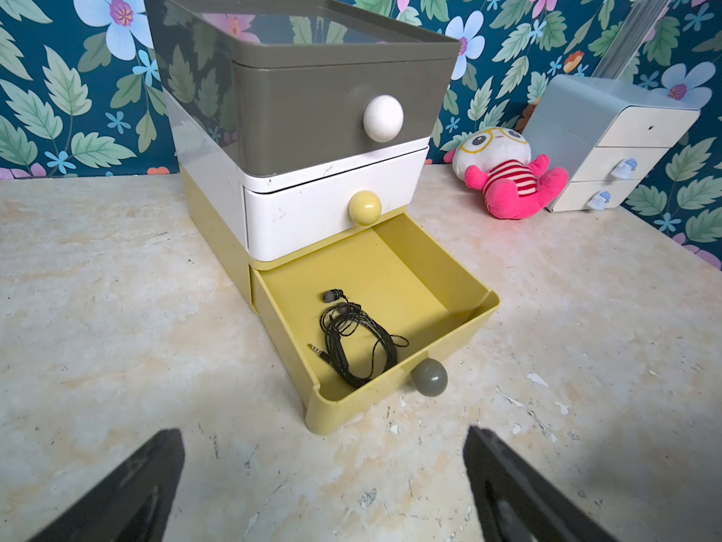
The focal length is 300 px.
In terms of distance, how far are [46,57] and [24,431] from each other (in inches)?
15.96

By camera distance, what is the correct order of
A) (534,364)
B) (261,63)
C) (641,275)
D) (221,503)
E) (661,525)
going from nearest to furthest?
1. (261,63)
2. (221,503)
3. (661,525)
4. (534,364)
5. (641,275)

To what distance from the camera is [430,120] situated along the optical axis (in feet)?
0.916

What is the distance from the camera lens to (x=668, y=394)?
348mm

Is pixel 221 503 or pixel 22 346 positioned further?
pixel 22 346

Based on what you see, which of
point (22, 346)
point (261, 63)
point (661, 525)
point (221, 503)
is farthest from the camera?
point (661, 525)

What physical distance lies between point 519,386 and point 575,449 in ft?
0.190

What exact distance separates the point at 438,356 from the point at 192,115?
288mm

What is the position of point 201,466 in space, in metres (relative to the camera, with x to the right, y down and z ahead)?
(-0.114, 0.130, 0.203)

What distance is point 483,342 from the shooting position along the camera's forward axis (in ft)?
1.116

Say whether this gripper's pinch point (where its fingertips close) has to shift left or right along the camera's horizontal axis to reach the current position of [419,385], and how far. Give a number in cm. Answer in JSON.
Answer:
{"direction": "right", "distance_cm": 5.5}

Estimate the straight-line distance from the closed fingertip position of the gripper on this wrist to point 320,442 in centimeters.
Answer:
15.9

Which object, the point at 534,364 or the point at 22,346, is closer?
the point at 22,346

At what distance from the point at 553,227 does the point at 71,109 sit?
745mm

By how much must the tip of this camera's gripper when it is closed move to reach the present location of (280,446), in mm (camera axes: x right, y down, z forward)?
(-52, 74, 129)

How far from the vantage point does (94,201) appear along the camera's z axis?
1.180 ft

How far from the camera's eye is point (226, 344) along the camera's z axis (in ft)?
0.881

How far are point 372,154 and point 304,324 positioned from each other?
16.2 centimetres

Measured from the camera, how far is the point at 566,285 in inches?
17.40

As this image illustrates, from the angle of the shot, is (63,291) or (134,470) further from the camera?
(63,291)

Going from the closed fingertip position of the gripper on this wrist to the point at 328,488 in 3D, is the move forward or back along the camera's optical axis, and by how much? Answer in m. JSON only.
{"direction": "forward", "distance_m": 0.120}

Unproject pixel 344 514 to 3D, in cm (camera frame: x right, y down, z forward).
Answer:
(-1.2, 15.6, 20.7)

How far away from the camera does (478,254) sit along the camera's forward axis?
0.451m

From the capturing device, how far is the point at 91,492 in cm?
6.5

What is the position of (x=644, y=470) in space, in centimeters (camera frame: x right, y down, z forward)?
(23.7, 15.8, 28.3)

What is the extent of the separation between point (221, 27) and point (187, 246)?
240 mm

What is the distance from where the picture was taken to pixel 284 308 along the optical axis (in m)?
0.305
